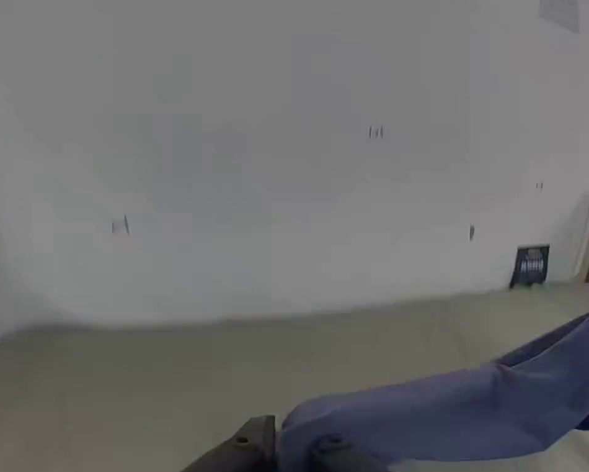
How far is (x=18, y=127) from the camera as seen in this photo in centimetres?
67.1

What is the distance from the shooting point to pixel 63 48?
25.14 inches

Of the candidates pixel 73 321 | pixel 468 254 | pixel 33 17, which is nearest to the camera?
pixel 33 17

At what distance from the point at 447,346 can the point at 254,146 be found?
2.121 feet

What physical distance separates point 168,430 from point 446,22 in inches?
43.78

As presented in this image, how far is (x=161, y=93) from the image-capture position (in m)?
0.722

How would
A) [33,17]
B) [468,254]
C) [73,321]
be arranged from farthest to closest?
[468,254] > [73,321] > [33,17]

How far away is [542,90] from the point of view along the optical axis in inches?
33.91

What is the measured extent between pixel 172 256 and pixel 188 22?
1.844 ft

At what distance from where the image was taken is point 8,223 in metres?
0.738

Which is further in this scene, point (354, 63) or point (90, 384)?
point (354, 63)

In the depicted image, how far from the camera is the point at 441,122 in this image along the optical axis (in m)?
0.849

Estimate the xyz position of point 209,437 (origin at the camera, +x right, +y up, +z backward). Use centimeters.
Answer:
(-14.4, -33.4, -51.2)

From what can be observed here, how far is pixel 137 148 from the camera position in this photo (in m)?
0.751

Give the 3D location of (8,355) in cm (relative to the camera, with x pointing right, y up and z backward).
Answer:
(-72.8, -28.0, -66.0)

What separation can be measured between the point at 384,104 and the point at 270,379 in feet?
2.250

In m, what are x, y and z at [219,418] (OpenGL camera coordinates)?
(-0.133, -0.321, -0.556)

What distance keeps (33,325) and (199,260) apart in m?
0.545

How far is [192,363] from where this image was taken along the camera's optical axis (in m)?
0.706

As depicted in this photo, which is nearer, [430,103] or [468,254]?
[430,103]

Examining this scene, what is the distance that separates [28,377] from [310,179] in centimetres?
81.5

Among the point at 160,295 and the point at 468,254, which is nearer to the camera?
the point at 160,295

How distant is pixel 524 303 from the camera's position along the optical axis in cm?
91.7
